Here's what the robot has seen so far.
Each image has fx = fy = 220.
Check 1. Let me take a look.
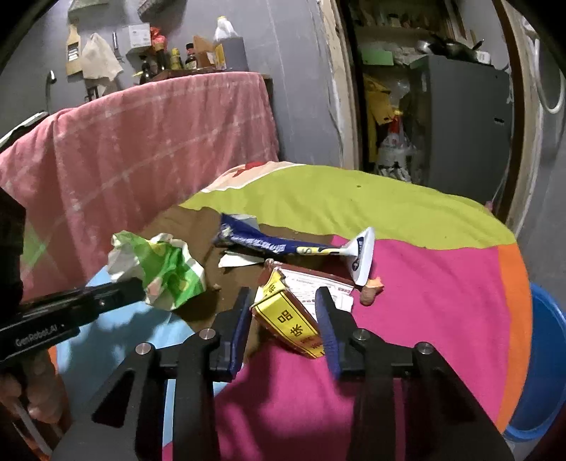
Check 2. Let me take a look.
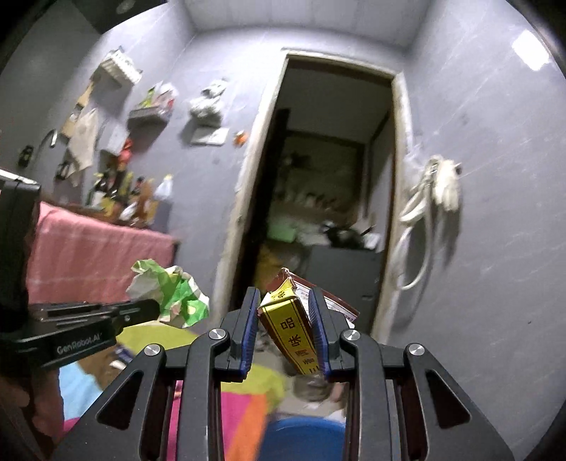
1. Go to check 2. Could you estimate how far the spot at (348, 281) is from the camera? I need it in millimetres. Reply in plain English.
It's roughly 1191 mm from the lens.
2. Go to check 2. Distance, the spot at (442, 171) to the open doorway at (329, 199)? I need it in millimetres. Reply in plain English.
About 1566 mm apart.
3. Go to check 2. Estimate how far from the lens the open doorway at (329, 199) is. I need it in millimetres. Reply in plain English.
It's about 2155 mm away.
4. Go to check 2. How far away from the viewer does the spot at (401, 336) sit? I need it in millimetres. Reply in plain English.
That's 776 mm.
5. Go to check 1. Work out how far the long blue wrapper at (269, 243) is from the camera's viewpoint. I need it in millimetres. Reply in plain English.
Around 172 mm.
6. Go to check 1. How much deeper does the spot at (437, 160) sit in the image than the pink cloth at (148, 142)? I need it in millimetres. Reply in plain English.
Around 485 mm deeper.
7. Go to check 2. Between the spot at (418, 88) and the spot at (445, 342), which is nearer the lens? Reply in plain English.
Looks like the spot at (445, 342).
